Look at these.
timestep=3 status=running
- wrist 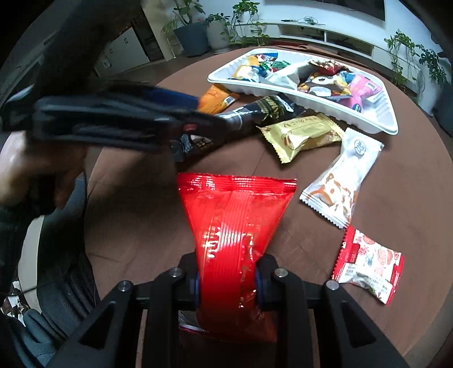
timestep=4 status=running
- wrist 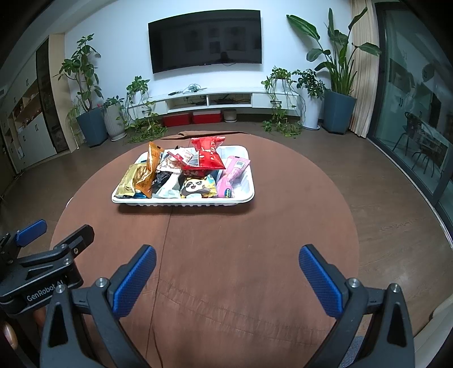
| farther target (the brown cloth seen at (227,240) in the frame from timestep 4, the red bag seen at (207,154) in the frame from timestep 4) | The red bag |
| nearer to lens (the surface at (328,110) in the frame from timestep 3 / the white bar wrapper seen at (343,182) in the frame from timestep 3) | The white bar wrapper seen at (343,182) in the frame from timestep 3 |
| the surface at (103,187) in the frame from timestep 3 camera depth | 0.190 metres |
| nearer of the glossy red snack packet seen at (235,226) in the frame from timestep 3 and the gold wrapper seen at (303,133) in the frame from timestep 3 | The glossy red snack packet |
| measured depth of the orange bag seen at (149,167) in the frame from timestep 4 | 0.336 metres |
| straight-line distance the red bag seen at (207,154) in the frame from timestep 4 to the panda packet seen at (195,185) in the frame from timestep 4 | 0.070 metres |
